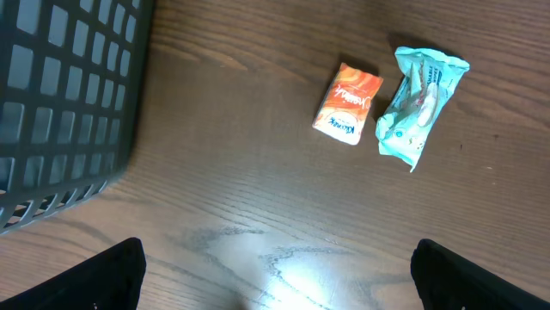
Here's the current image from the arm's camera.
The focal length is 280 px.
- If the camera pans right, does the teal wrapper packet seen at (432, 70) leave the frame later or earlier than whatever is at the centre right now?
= later
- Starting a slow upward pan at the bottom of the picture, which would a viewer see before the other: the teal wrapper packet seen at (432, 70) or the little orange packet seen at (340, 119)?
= the little orange packet
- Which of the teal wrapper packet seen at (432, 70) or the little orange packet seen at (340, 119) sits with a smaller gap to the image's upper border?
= the teal wrapper packet
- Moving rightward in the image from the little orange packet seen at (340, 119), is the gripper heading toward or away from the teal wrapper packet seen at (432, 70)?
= toward
